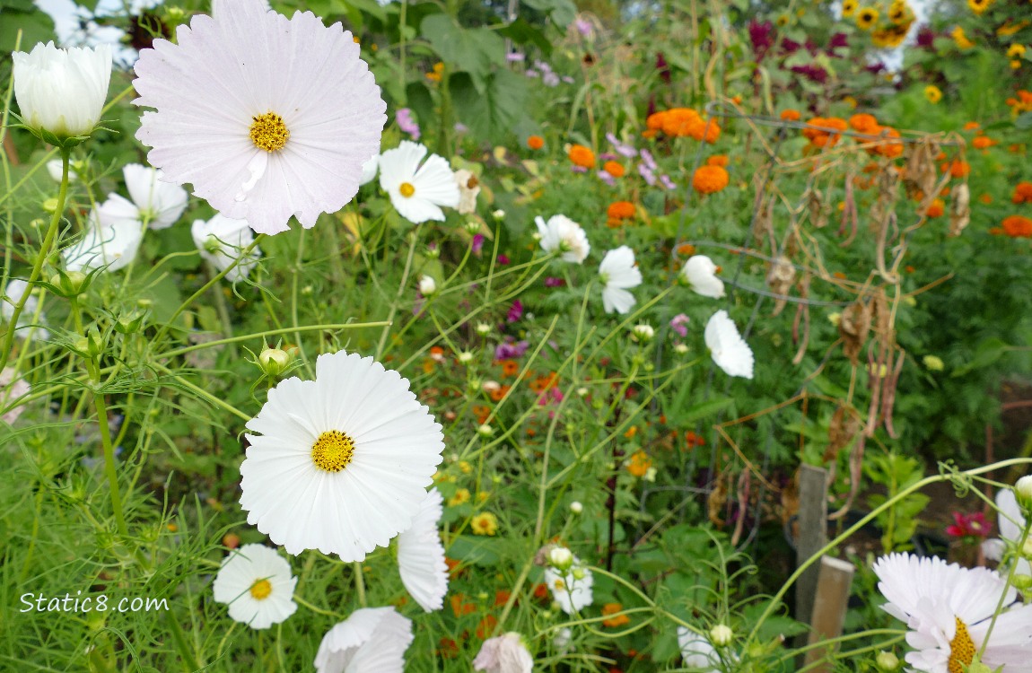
I'm wondering how far the white cosmos flower at (339, 458) is from the flower bud at (62, 89). -> Around 155 mm
open gripper how much for the flower bud at (62, 89)? -> Around 37 mm
Can you estimate how wide the white cosmos flower at (339, 458) actually is? -> Around 76 mm
